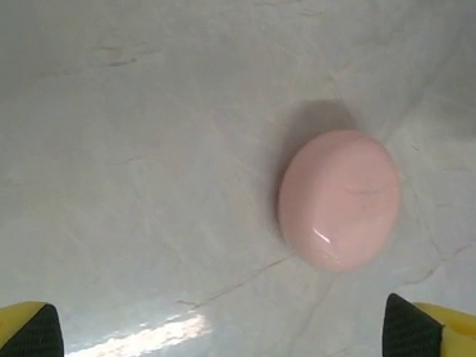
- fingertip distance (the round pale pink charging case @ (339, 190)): 8.3 centimeters
